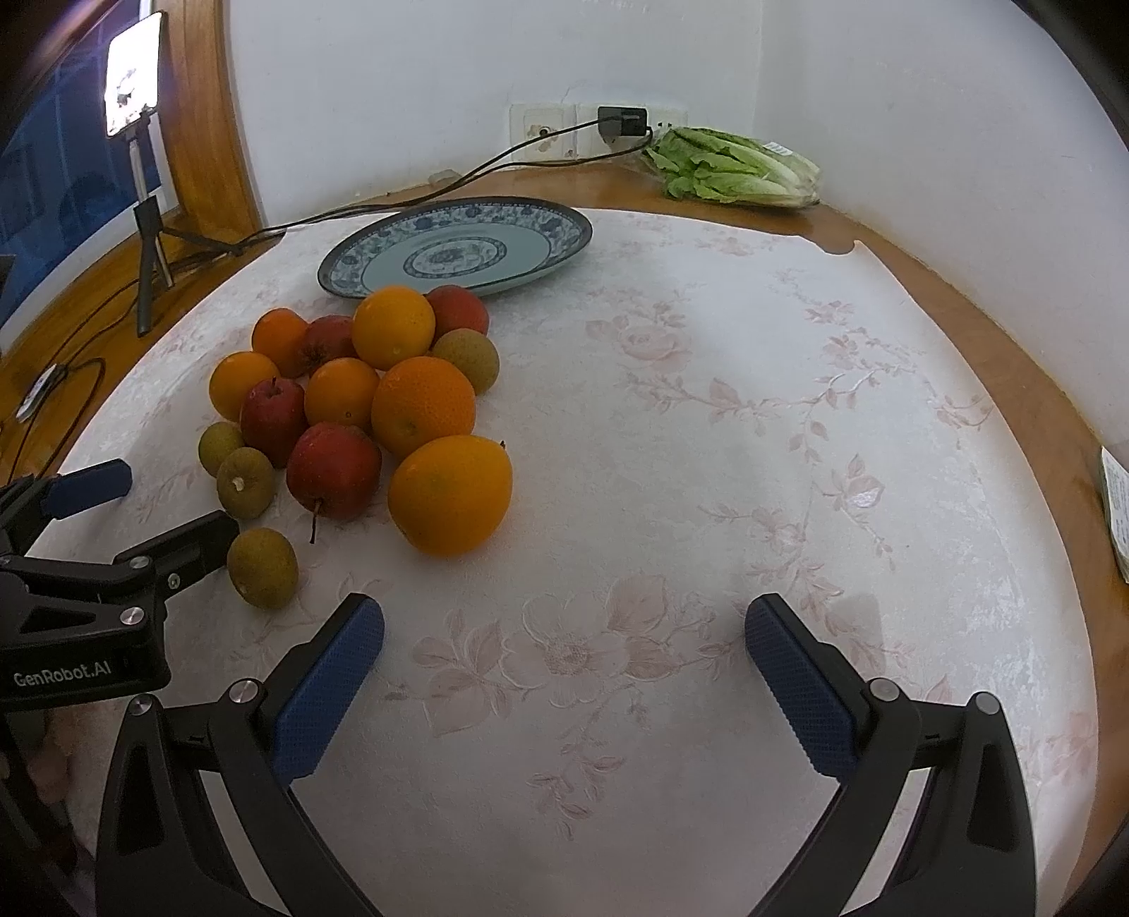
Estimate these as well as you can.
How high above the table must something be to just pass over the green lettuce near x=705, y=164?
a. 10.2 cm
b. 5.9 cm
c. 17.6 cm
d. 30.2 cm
b.
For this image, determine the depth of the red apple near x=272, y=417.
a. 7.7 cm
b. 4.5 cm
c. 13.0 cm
c.
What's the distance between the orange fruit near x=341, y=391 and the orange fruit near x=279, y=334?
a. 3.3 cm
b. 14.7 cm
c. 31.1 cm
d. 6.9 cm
d.
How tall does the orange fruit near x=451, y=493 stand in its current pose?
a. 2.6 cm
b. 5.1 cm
a.
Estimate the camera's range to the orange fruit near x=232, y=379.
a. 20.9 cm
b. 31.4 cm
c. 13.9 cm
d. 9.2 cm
c.
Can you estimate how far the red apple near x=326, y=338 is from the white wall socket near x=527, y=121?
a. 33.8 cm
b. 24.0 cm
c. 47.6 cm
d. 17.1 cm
c.
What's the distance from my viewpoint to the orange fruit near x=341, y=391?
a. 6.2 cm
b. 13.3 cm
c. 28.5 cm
b.
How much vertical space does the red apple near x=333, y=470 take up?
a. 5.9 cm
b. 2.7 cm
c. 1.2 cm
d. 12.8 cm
b.
